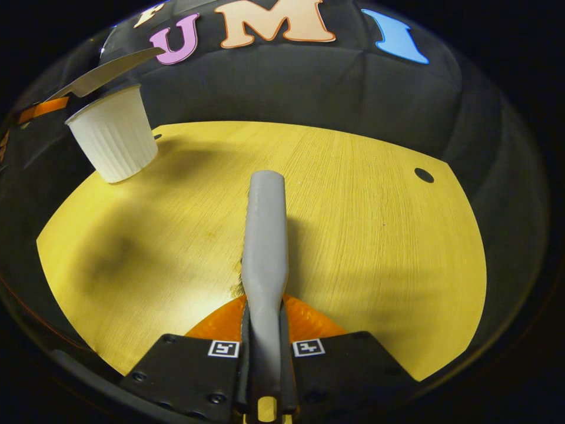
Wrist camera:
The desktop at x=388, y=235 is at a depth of 198 mm.
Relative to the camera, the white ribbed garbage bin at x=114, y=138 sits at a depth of 207 mm.
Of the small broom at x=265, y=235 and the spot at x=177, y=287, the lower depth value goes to the small broom at x=265, y=235.
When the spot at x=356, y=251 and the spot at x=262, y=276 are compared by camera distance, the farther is the spot at x=356, y=251.
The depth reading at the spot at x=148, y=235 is 195 mm.
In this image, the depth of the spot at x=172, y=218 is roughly 214 mm.
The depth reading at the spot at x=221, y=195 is 241 mm.
